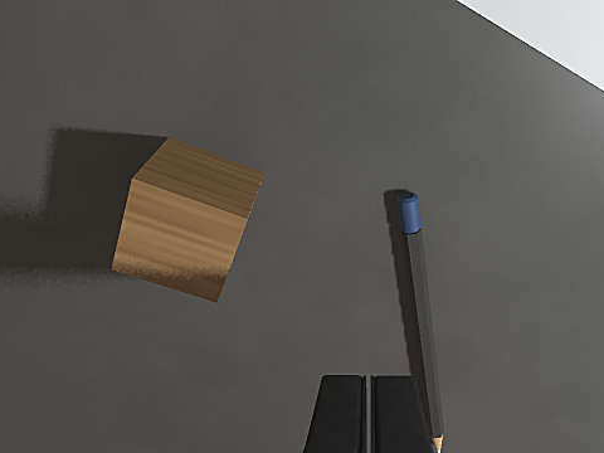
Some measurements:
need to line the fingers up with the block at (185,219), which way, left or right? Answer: Measured against the claw, the block at (185,219) lies left.
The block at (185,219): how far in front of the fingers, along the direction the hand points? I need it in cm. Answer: Moving straight along its axis, the tool tip reaches the level of the block at (185,219) after 3.8 centimetres.
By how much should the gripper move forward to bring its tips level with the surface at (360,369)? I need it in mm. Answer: To be level with the surface at (360,369), the gripper must still advance 72 millimetres.
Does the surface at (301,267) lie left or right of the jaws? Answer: For alignment with the surface at (301,267), the direction of travel is left.
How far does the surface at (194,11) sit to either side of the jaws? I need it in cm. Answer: Taken left-right from the claw, the surface at (194,11) is located 5.1 centimetres left.
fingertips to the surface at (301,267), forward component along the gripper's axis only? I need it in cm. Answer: Depth-wise, along the approach, the surface at (301,267) lies in front of the fingers by 7.1 centimetres.
